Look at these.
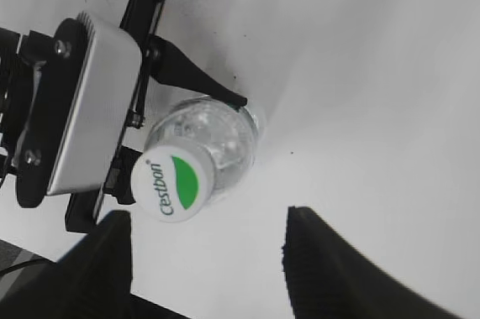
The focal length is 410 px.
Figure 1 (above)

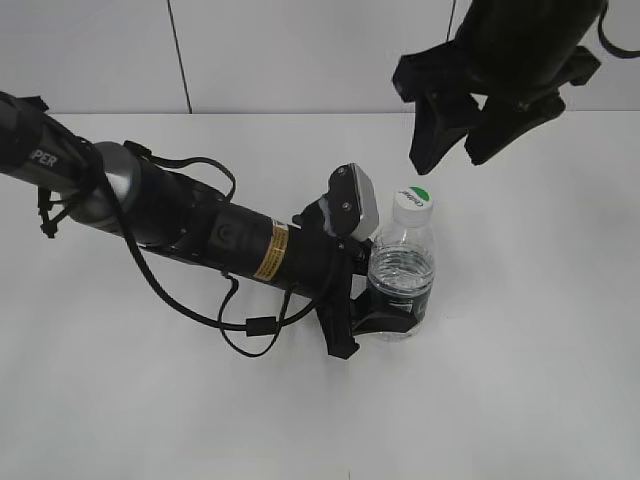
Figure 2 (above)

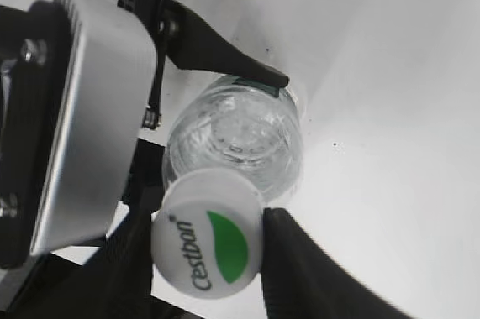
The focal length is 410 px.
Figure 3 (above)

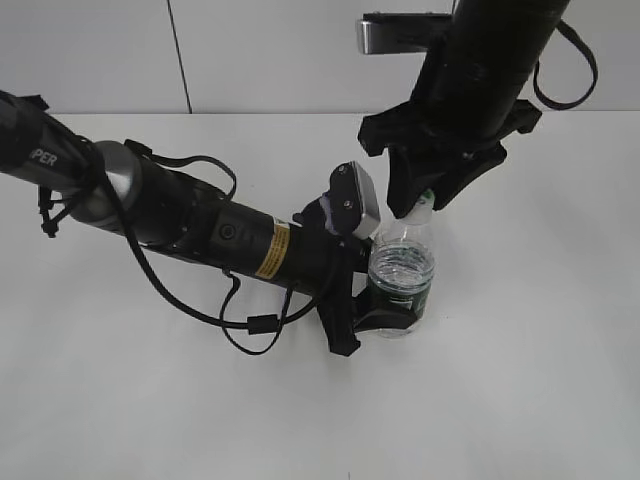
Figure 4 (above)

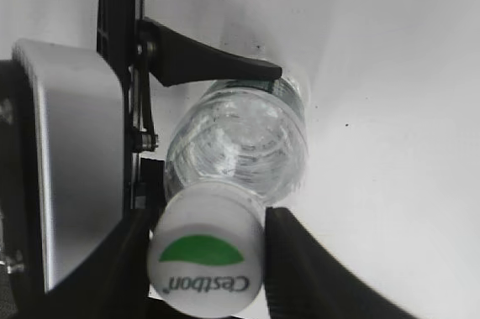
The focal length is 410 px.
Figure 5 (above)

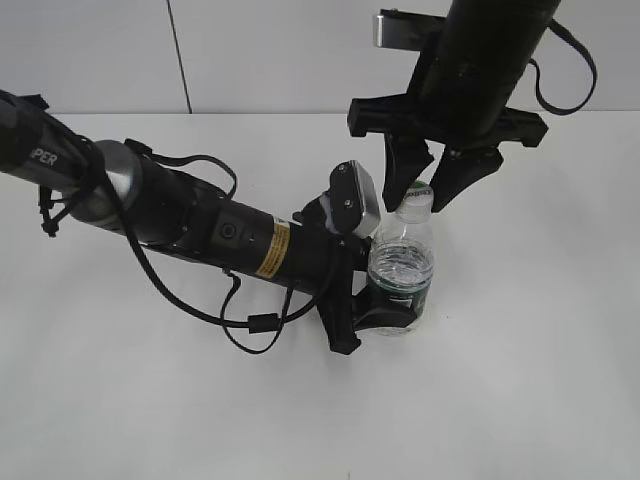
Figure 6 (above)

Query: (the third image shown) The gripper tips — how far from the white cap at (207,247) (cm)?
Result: 1.5
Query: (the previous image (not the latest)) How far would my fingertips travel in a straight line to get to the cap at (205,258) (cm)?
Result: 1.7
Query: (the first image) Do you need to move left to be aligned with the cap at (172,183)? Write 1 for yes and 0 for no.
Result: 1
